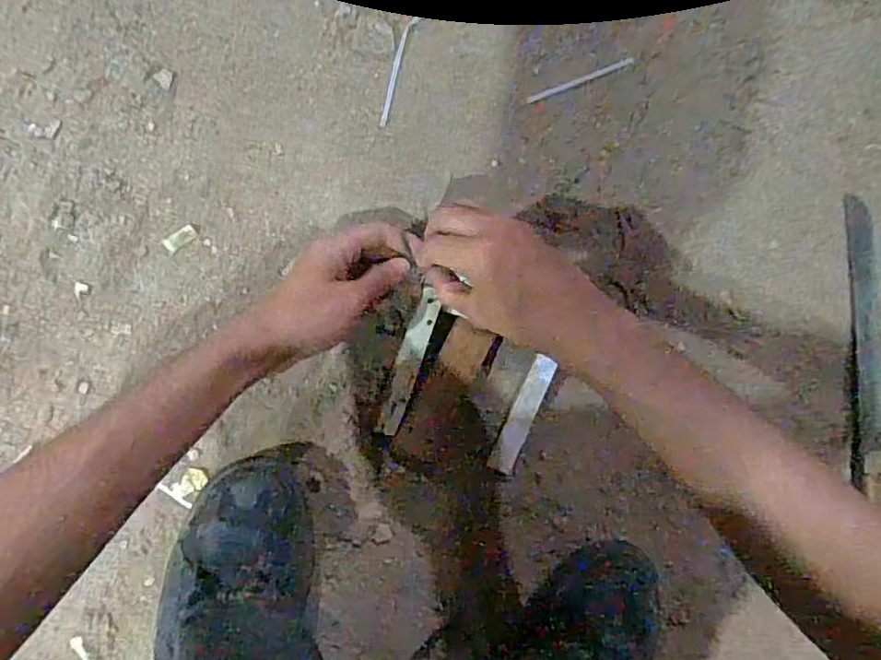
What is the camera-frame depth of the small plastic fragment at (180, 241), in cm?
46.4
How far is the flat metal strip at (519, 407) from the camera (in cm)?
48.5
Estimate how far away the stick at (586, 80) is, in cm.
50.6
